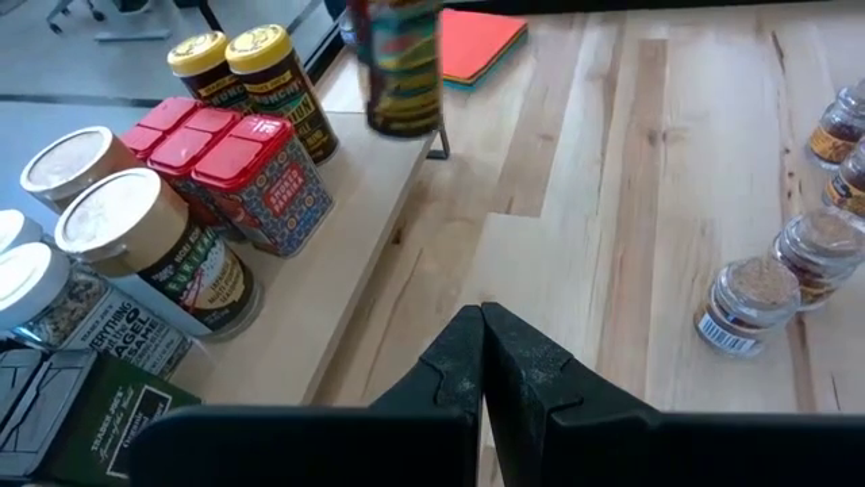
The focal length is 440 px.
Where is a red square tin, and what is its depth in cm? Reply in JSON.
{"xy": [257, 171], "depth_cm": 27.9}
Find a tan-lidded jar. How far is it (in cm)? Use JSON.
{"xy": [88, 154], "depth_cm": 26.4}
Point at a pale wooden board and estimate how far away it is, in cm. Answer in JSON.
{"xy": [262, 367], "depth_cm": 28.0}
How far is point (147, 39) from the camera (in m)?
3.026
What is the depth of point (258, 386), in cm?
27.2
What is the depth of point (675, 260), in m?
0.313
